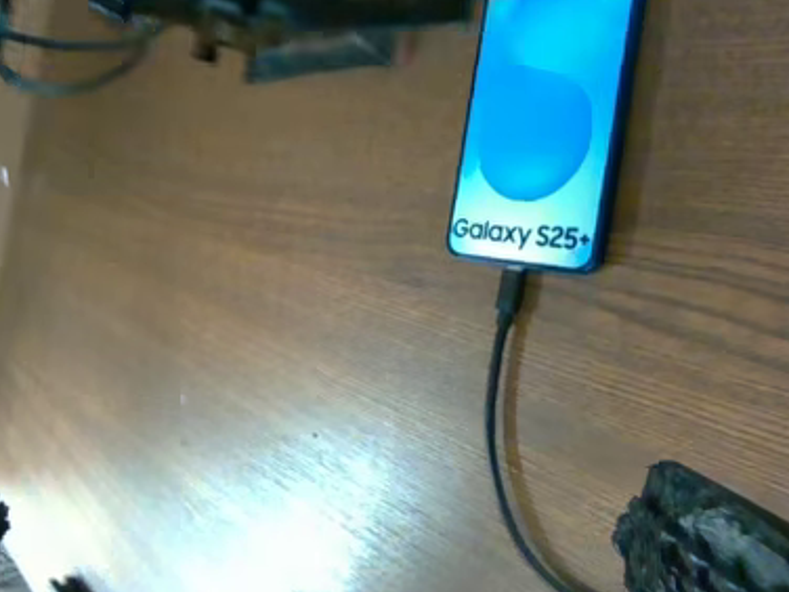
(1) Check the distance from my fingertips to the phone. Use cm.
Solution: Distance from the fingertips to the phone: 23.7 centimeters.
